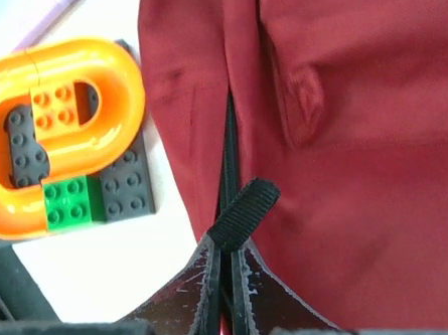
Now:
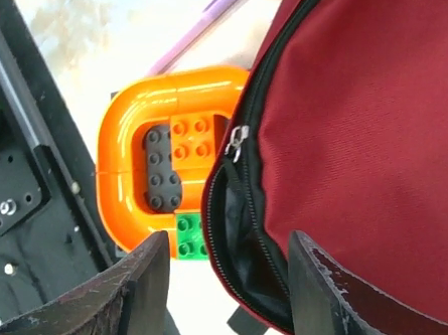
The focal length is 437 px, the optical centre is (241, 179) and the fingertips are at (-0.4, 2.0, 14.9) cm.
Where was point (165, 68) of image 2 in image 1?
[24, 50]
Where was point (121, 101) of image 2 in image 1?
out of view
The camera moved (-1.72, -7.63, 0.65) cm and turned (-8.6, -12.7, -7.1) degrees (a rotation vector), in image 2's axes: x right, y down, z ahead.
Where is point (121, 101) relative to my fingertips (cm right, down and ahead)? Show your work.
Same point in image 1: out of view, so can't triangulate
Depth ~ 31.3 cm
Right of the camera = (x - centre x) * depth / focal length = (121 - 241) * 31.3 / 437 = -8.6 cm
Down from the camera = (y - centre y) * depth / focal length = (101 - 179) * 31.3 / 437 = -5.6 cm
From the fingertips = (right, down, depth) - fingertips = (-8.6, -5.6, 31.3) - (-0.4, 2.0, 14.9) = (-8.2, -7.6, 16.4) cm
Between the fingers? no
